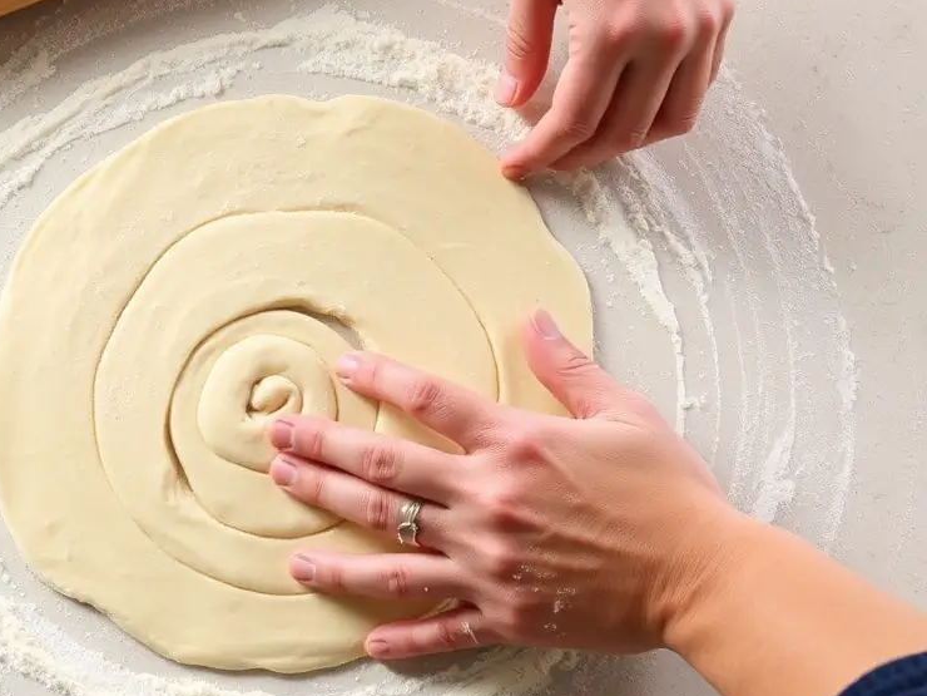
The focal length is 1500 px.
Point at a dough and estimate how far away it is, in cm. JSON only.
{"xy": [239, 348], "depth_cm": 58.6}
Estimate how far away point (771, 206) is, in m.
0.633
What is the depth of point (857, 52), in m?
0.647
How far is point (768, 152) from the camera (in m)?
0.637
